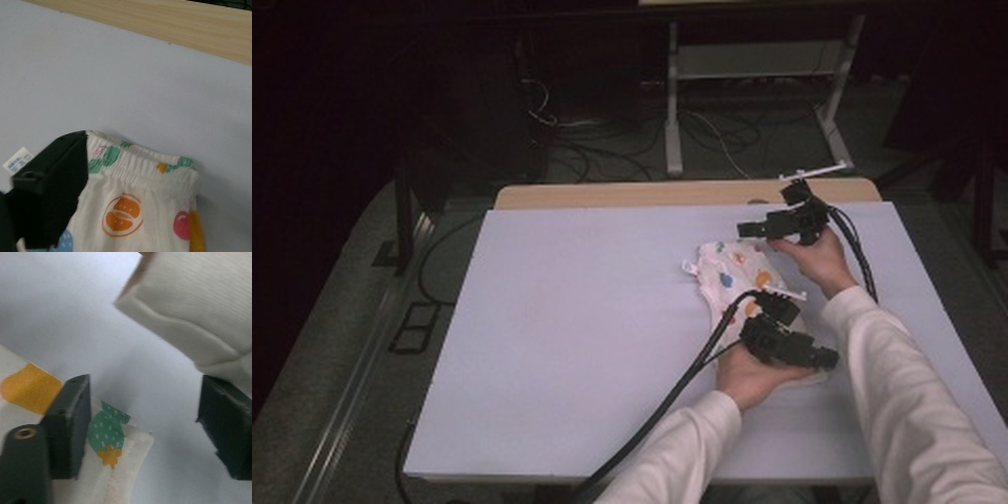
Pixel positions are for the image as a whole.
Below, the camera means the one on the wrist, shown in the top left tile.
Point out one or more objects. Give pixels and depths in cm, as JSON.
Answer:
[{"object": "wooden table", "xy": [247, 36], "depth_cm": 23.4}, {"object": "elastic waistband", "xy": [142, 168], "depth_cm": 14.8}, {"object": "small label", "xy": [18, 159], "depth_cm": 22.2}]

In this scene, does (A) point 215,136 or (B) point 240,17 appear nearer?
(A) point 215,136

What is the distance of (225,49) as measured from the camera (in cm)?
23.5

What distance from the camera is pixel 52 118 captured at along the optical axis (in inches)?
9.37

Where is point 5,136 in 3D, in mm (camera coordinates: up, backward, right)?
(-10, -247, -121)

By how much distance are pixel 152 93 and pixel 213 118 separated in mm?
61

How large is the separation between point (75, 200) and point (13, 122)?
19.9 centimetres

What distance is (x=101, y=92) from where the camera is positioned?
0.765ft

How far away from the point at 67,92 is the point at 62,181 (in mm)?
188

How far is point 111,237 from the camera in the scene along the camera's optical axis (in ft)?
0.454

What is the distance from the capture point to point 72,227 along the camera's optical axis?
14.9cm

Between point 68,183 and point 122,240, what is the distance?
7.7 centimetres

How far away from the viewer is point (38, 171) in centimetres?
6.9

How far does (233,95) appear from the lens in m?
0.177

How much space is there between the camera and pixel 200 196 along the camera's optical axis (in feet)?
0.481

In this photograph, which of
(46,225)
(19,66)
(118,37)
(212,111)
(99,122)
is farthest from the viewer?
(19,66)

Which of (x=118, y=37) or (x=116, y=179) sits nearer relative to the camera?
(x=116, y=179)

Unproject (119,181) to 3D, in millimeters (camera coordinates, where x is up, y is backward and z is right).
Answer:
(-35, -148, -4)
